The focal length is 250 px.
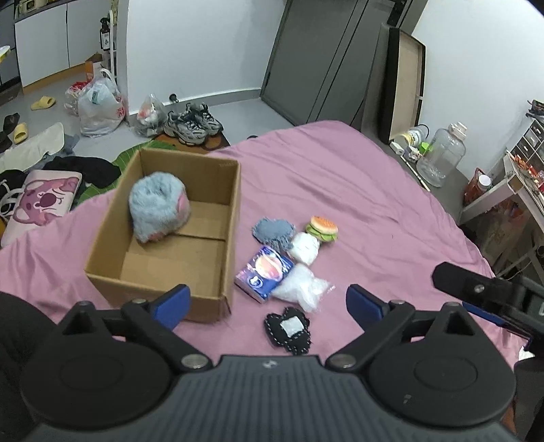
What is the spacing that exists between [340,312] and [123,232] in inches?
12.40

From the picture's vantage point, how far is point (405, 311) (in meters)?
0.082

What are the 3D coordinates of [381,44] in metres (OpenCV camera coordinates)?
(0.334, -0.538, 0.544)

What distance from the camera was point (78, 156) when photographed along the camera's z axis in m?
0.920

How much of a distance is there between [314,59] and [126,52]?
3.125 ft

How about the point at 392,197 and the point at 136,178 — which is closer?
the point at 136,178

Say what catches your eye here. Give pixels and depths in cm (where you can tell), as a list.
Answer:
- tissue pack [265,273]: 33.1 cm
- pink bed [357,190]: 49.0 cm
- burger toy [322,228]: 37.3 cm
- fluffy blue plush [156,205]: 29.6 cm
- pink pillow [42,201]
- open cardboard box [231,210]

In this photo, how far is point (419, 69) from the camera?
0.738 metres

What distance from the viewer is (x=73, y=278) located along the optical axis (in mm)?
264

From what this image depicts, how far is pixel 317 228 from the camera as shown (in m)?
0.372

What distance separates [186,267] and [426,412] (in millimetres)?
320

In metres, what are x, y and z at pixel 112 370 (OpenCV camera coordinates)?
(-0.040, 0.037, 0.048)

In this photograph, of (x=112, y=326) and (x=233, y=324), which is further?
(x=233, y=324)

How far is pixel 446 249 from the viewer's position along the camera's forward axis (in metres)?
0.458

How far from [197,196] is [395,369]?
0.367m

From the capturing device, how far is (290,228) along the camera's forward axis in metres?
0.386

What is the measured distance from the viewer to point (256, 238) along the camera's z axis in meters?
0.379

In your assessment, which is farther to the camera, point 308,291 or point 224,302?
point 308,291
